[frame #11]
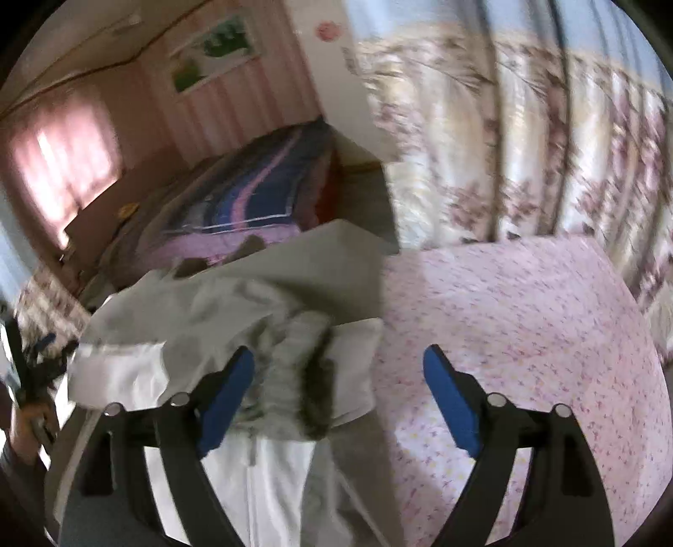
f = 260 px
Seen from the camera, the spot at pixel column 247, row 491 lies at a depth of 14.1 cm.
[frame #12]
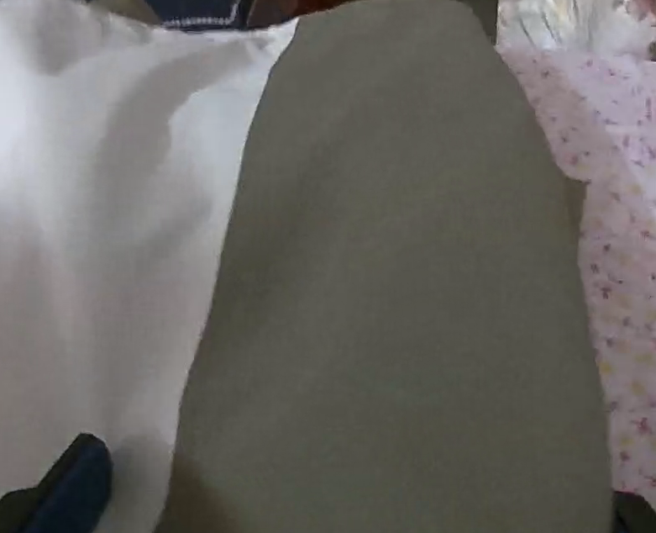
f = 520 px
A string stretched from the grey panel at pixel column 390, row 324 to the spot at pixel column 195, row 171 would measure 8.3 cm.
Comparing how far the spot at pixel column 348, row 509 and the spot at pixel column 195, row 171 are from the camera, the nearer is the spot at pixel column 348, row 509.
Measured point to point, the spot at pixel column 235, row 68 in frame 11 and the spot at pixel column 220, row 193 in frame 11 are 207.1 cm apart.
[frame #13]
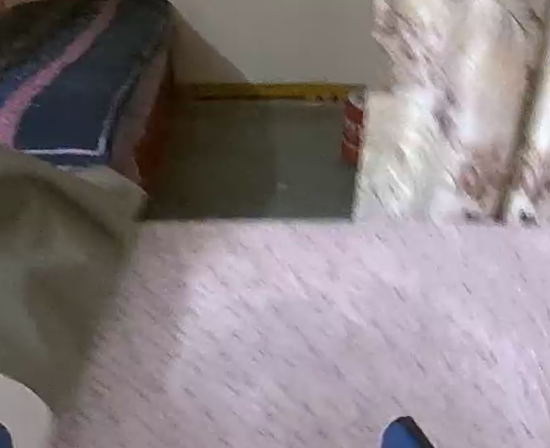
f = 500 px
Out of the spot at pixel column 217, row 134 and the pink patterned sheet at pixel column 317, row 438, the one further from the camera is the spot at pixel column 217, row 134.
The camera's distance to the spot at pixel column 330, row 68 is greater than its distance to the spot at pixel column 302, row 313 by 217.2 cm.
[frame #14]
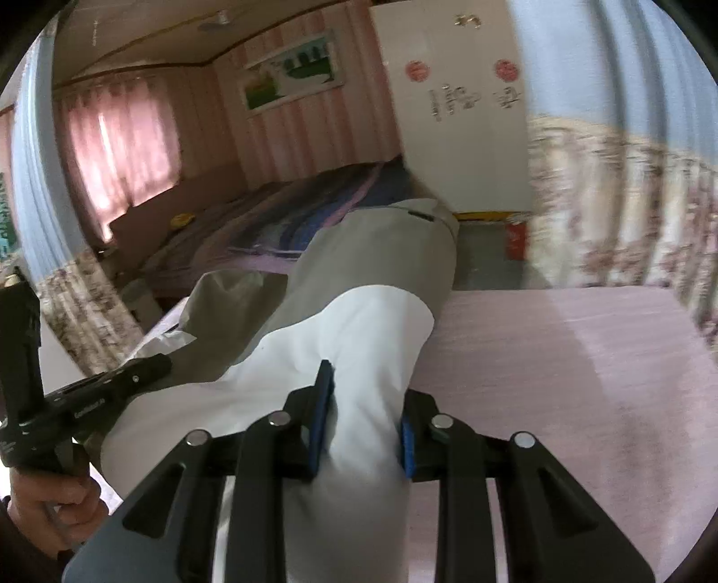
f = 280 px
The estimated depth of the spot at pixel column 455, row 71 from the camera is 160.6 cm.
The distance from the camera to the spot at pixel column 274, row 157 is 304.9 cm.
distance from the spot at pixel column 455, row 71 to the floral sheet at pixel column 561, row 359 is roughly 240.7 cm
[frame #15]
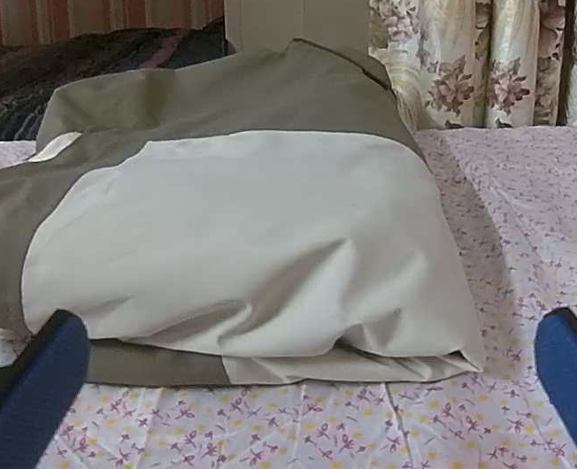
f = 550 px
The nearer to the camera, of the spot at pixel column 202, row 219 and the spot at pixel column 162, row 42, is the spot at pixel column 202, row 219.
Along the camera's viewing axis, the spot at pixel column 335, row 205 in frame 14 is 161.0 cm out.
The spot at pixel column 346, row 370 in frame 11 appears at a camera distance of 17.2 cm.
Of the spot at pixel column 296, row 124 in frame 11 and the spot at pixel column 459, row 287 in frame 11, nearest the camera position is the spot at pixel column 459, row 287 in frame 11.
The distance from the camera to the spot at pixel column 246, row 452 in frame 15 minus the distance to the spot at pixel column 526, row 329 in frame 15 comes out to -5.3 cm.
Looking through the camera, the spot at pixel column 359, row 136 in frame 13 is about 193.4 cm away.
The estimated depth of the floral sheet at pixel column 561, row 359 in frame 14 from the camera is 23.9 cm.
